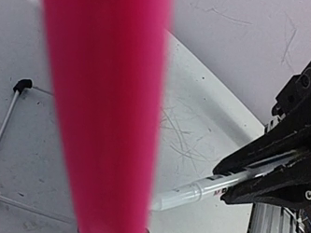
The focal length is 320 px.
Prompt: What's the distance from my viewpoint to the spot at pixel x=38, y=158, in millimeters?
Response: The spot at pixel x=38, y=158 sits about 300 mm away.

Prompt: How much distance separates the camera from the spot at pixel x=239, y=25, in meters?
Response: 0.722 m.

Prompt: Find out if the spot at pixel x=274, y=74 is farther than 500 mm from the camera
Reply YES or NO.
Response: YES.

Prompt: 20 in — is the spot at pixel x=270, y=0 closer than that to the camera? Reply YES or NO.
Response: NO.

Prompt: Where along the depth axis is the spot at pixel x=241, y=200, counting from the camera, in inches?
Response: Somewhere near 6.1 in.

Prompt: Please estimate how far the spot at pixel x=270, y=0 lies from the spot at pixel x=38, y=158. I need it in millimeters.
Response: It comes to 619 mm.

